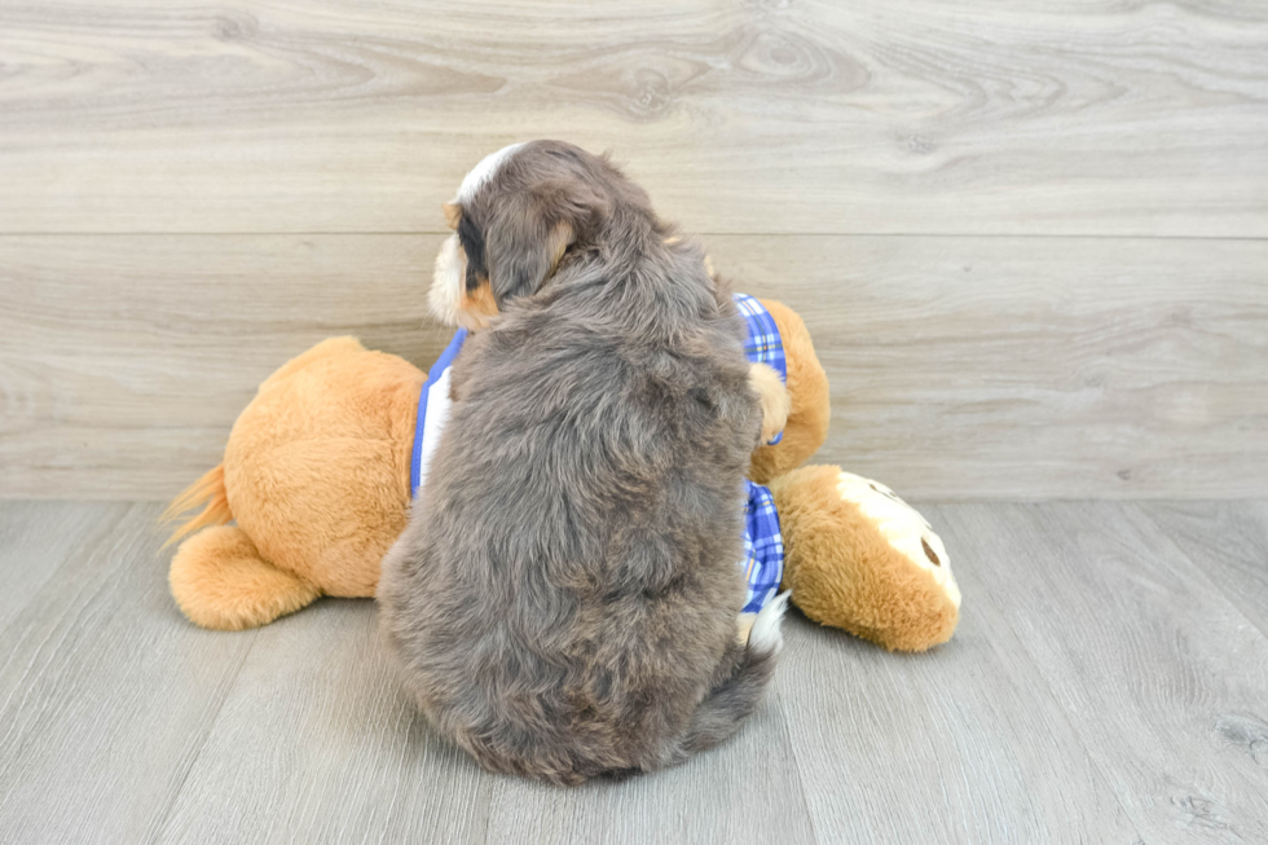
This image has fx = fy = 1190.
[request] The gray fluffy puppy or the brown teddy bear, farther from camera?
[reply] the brown teddy bear
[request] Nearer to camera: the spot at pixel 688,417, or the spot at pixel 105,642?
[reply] the spot at pixel 688,417
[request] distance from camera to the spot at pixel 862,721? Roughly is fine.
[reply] 58 centimetres
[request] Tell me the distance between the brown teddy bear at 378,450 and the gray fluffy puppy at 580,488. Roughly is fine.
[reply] 18 centimetres
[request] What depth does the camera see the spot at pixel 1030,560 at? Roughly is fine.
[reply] 72 centimetres
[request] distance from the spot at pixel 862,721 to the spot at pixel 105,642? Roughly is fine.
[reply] 40 centimetres
